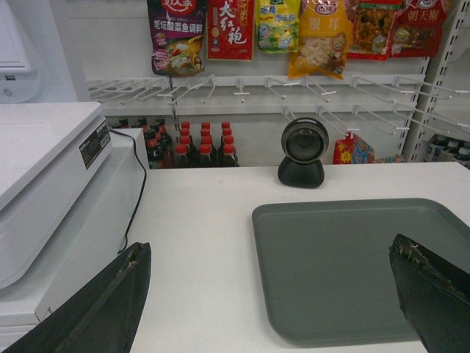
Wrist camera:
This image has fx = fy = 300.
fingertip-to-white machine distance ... 27.7 cm
